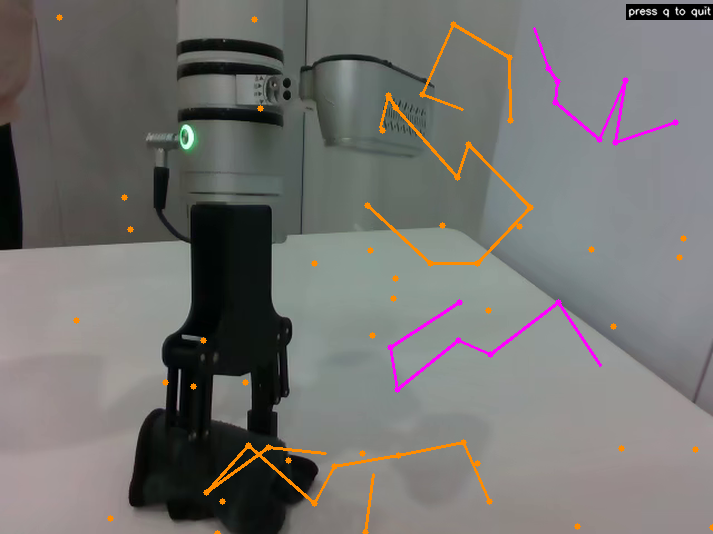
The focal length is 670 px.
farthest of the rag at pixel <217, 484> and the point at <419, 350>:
point at <419, 350>
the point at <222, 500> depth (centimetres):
38.4
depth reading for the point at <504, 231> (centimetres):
85.5
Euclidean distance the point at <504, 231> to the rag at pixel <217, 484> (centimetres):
56.3
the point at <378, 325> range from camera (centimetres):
61.9
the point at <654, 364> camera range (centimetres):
64.9
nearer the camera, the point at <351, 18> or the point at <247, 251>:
point at <247, 251>
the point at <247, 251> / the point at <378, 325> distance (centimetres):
29.9
